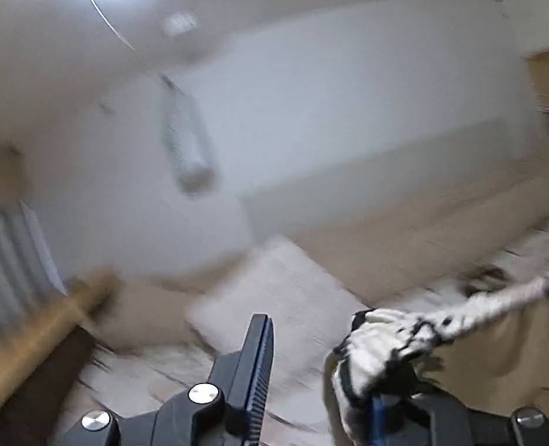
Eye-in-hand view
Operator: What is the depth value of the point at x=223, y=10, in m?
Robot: The point at x=223, y=10 sits about 0.928 metres away.
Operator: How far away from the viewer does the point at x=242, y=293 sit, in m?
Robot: Looks like 0.953 metres.
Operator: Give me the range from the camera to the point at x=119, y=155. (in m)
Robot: The camera is 1.254 metres from the point at x=119, y=155.
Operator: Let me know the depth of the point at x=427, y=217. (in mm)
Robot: Roughly 1128 millimetres.
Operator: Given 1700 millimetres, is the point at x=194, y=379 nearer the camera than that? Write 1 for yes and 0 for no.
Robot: 1
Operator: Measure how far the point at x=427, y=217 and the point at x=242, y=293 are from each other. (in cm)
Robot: Around 65.9 centimetres, point to point.
